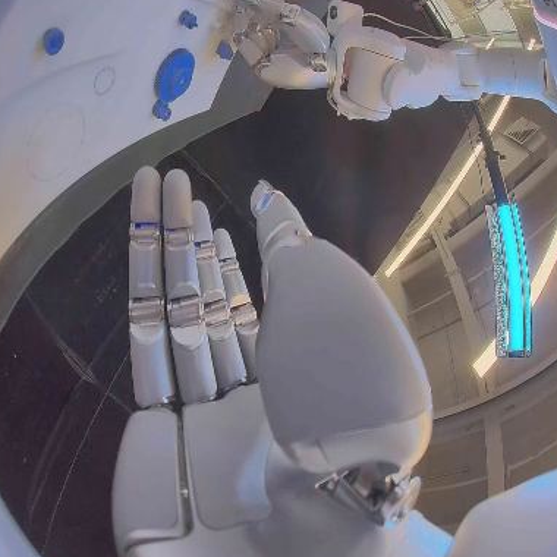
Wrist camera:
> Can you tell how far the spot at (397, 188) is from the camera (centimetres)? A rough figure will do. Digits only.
108
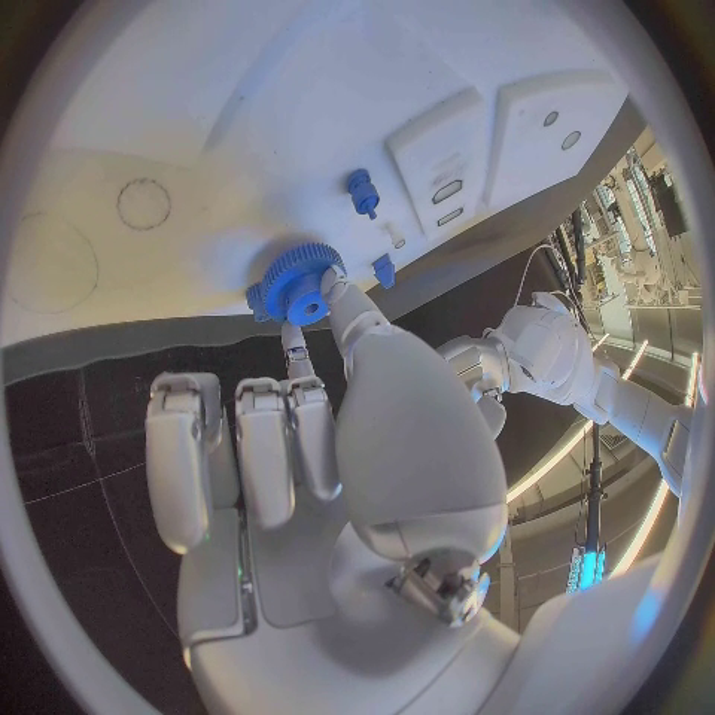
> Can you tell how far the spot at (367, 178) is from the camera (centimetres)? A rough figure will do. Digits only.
9
